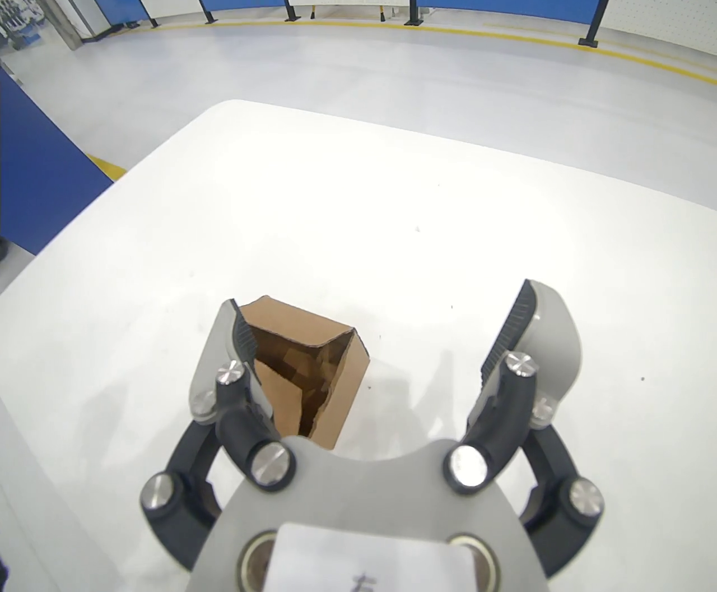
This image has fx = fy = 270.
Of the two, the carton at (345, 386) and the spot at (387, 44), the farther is the spot at (387, 44).
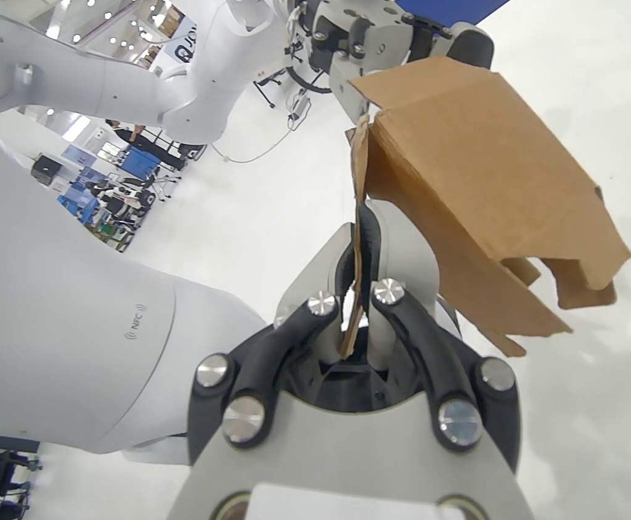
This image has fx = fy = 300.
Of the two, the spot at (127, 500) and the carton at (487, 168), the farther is the spot at (127, 500).
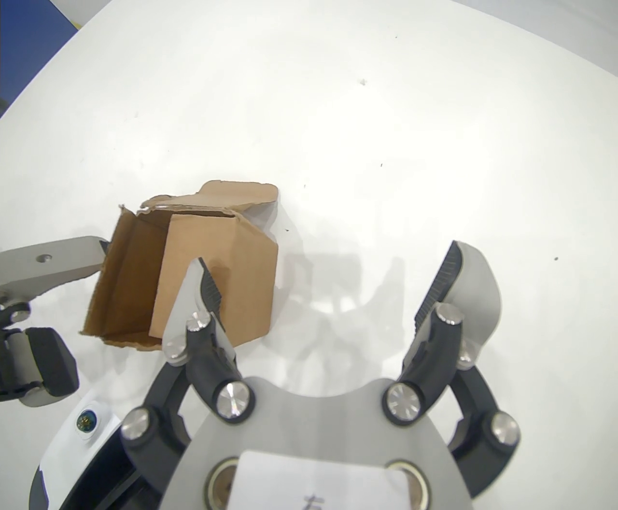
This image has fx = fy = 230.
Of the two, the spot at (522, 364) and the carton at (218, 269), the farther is the spot at (522, 364).
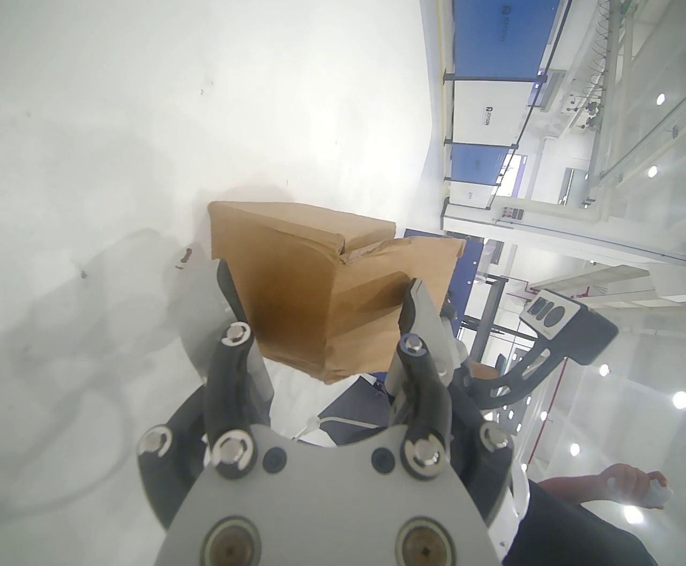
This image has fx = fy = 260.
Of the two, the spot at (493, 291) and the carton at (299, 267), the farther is the spot at (493, 291).
